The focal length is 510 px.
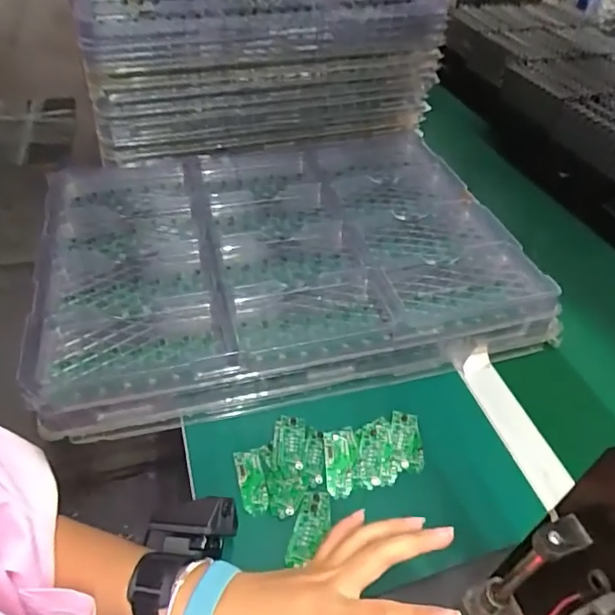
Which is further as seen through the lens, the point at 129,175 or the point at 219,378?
the point at 129,175

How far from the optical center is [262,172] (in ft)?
2.52

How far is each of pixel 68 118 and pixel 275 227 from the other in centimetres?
121.5

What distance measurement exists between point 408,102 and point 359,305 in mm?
494

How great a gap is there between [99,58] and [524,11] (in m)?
1.08

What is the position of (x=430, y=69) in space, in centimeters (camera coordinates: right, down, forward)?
(21.0, -40.4, 85.9)

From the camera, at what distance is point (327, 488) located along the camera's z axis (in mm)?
454

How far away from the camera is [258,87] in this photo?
0.77 m

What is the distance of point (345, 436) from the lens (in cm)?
48.4

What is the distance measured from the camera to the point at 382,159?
2.599 feet

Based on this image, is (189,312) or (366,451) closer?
(366,451)

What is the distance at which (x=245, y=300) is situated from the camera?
0.56m

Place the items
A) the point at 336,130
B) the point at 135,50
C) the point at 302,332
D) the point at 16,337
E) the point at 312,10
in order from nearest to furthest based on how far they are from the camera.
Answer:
1. the point at 302,332
2. the point at 135,50
3. the point at 312,10
4. the point at 336,130
5. the point at 16,337

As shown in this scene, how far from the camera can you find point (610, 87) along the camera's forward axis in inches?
34.88

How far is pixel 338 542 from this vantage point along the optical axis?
36.0 cm

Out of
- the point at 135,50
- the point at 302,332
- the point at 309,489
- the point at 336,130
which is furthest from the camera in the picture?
the point at 336,130

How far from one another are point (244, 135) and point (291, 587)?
678 mm

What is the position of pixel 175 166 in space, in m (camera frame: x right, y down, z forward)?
(-0.195, -0.209, 0.748)

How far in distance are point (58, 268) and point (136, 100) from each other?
0.980ft

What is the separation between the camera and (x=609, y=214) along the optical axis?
0.81m

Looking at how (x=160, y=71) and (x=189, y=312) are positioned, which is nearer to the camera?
(x=189, y=312)

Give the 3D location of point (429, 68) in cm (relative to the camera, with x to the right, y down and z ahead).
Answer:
(20.7, -40.4, 85.7)

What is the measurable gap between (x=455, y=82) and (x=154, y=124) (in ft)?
2.32
